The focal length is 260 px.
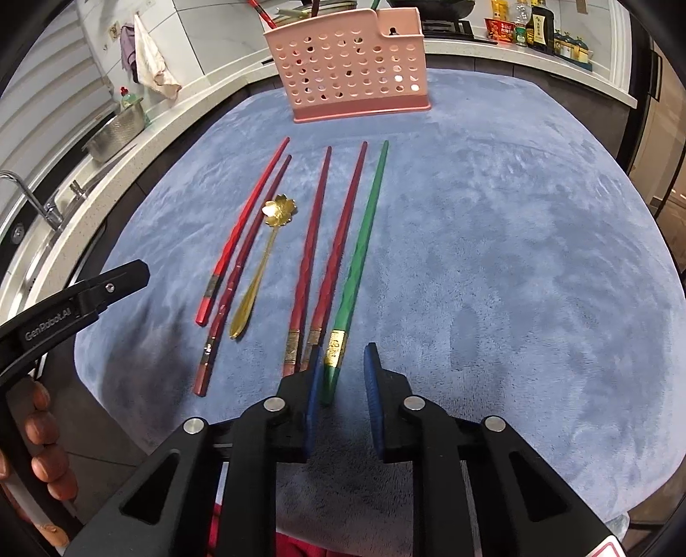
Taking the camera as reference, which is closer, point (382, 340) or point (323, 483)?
point (323, 483)

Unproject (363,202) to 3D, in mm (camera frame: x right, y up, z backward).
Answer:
(15, 65, -194)

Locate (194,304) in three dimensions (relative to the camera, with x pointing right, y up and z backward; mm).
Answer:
(-115, -13, -180)

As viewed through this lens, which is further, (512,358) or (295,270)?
(295,270)

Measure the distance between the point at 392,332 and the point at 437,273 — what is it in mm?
45

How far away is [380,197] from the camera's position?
0.19 meters

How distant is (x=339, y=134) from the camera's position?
267 mm

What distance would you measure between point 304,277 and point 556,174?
245 millimetres

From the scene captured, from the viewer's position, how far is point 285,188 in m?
0.23

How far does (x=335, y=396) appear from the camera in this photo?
0.411ft

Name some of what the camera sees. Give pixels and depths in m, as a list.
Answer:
- gold flower-bowled spoon [279, 210]: 0.194 m
- green chopstick [365, 231]: 0.175 m
- pink perforated holder [352, 72]: 0.238 m

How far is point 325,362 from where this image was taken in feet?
0.43

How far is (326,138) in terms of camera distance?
267mm

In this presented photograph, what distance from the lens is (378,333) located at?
0.14 meters

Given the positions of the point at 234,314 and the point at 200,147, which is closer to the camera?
the point at 234,314

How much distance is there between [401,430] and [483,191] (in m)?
0.18

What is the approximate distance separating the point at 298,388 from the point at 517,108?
429mm

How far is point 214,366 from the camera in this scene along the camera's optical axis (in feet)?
0.49
